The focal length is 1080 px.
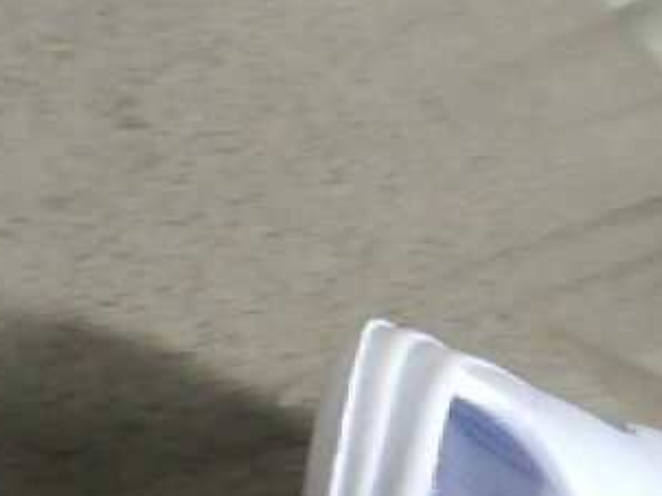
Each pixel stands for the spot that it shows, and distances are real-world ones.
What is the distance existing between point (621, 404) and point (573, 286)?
58 millimetres

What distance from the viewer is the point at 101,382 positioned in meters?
0.226

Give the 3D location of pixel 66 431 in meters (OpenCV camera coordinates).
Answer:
(-0.052, 0.036, 0.215)

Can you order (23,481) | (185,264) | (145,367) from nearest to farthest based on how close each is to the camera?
(23,481)
(145,367)
(185,264)

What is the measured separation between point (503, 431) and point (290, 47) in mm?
204

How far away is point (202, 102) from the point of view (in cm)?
28.8

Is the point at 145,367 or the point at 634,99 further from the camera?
the point at 634,99

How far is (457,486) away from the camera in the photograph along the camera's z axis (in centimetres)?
15.3

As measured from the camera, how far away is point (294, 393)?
0.922 ft

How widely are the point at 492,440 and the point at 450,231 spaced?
234mm

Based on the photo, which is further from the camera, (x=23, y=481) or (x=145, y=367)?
(x=145, y=367)

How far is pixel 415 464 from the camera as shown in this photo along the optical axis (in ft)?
0.388

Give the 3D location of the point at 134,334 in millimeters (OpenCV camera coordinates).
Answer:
(-43, 19, 239)

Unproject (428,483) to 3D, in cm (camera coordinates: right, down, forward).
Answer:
(1.1, 2.6, 11.9)

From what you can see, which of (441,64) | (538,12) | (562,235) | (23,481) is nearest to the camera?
(23,481)

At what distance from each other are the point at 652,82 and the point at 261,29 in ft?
1.424

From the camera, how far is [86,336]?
22.7cm

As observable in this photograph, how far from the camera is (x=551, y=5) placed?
1.856ft

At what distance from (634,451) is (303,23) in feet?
0.691

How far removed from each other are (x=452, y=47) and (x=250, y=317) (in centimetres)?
20.4

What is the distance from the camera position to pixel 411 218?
367 millimetres

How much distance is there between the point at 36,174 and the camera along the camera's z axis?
0.231 m

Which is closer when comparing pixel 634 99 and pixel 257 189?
pixel 257 189
